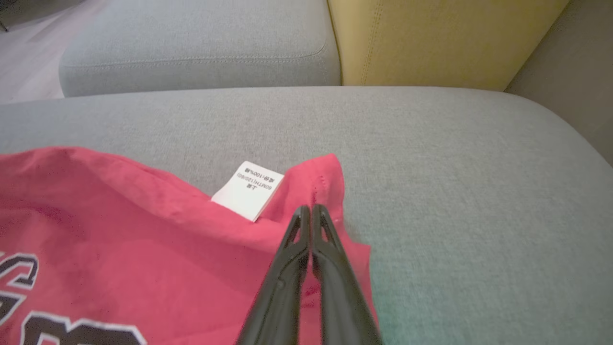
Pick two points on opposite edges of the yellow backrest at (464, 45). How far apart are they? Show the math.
True size ≈ 32.6 cm
Edge pixels: (337, 45), (536, 45)
Size in pixels = 536 - 337 = 199 px
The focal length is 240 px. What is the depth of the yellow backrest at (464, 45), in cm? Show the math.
Distance from the camera = focal length · true size / size in pixels = 240 · 32.6 / 199 = 39.3 cm
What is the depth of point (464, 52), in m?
0.381
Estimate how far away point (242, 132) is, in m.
0.271
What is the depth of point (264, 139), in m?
0.265
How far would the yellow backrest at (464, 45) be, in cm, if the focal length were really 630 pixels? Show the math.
Distance from the camera = focal length · true size / size in pixels = 630 · 32.6 / 199 = 103.2 cm
